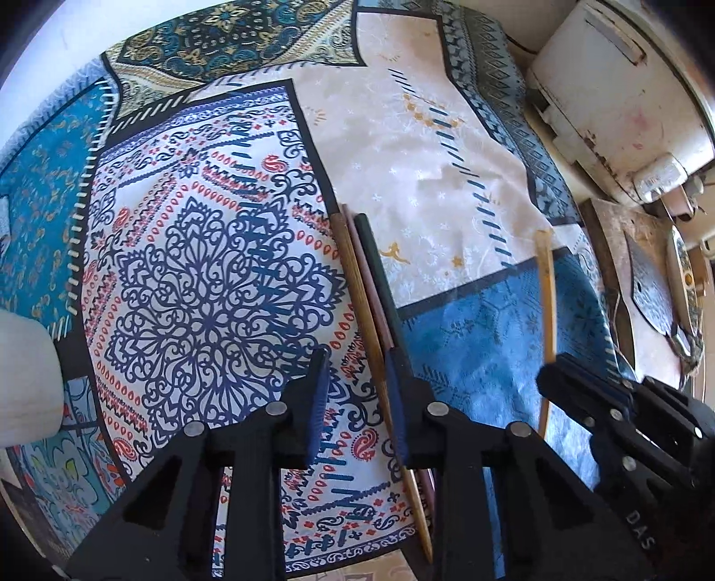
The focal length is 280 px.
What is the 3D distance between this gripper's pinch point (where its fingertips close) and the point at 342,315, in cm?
2.3

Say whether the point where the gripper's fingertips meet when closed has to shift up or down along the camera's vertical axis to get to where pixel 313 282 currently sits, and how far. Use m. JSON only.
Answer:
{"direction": "up", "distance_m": 0.037}

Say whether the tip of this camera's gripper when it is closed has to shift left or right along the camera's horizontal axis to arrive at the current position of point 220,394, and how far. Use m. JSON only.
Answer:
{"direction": "left", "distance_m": 0.066}

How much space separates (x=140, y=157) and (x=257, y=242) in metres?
0.120

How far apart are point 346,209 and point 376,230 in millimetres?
20

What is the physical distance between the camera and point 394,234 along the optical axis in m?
0.148

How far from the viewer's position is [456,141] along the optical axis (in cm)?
17.8

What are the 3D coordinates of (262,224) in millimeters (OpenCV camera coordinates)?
(-50, -33, 135)

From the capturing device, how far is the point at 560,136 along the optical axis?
0.676ft

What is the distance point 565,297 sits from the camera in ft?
0.535

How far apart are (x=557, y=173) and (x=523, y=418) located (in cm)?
23.4

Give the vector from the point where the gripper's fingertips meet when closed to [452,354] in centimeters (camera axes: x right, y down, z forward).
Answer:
(5.1, 0.1, 0.9)

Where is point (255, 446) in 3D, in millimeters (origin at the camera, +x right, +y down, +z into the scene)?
(-27, 42, 60)

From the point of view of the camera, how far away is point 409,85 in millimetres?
193

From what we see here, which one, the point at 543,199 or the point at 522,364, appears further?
the point at 543,199

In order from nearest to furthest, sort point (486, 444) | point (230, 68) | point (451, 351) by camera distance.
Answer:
point (486, 444)
point (451, 351)
point (230, 68)

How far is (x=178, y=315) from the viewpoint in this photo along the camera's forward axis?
0.384 feet

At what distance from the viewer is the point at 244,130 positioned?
0.485 feet

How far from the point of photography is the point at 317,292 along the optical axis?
0.132 m

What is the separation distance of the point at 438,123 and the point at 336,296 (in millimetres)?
152

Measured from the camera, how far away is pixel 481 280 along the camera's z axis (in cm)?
15.4

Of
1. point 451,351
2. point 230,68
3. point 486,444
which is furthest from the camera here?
point 230,68

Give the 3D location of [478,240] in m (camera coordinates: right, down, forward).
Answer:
(0.076, -0.030, 0.161)

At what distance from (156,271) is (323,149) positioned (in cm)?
12.1

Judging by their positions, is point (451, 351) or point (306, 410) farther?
point (451, 351)

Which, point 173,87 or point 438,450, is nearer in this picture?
point 438,450

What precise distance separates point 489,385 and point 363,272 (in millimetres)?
97
